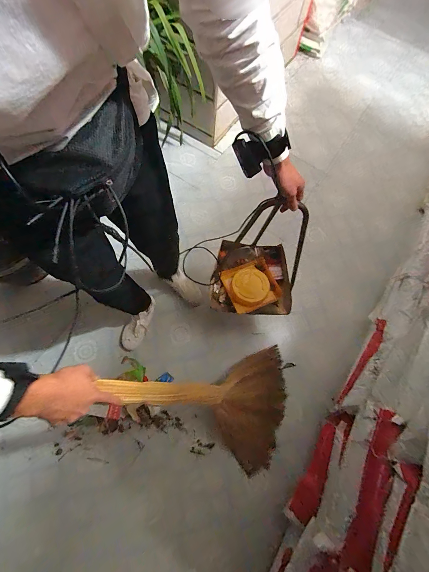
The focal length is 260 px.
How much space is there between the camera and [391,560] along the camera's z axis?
61.3cm

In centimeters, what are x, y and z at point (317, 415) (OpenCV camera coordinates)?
(42.9, 53.9, 110.0)

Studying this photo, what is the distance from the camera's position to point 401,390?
894 millimetres

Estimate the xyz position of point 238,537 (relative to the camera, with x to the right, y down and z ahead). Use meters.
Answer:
(0.085, 0.899, 0.946)

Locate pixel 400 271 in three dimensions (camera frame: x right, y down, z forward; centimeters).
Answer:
(91.1, -6.9, 129.6)

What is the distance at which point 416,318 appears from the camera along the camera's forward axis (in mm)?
1048

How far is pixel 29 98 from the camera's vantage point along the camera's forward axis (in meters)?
0.253

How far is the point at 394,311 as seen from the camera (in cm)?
116.5

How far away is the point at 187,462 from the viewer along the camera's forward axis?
3.514ft

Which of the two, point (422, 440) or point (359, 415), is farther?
point (359, 415)

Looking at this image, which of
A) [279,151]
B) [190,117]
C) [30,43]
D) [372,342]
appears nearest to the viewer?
[30,43]

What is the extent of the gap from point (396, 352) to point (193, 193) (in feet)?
4.211

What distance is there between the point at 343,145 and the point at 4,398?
2.277 metres

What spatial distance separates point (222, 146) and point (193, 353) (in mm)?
1272

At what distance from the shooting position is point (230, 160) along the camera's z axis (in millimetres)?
1614

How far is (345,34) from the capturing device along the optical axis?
2030mm

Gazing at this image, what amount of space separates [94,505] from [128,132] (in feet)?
4.167

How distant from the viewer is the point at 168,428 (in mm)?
1108

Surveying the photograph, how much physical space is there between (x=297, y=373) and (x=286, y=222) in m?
0.739

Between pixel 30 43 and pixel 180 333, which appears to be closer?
pixel 30 43

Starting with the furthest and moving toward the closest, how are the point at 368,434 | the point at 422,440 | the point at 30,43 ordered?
the point at 368,434, the point at 422,440, the point at 30,43

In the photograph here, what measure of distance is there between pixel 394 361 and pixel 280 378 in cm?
45.3

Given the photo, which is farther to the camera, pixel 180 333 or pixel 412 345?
pixel 180 333
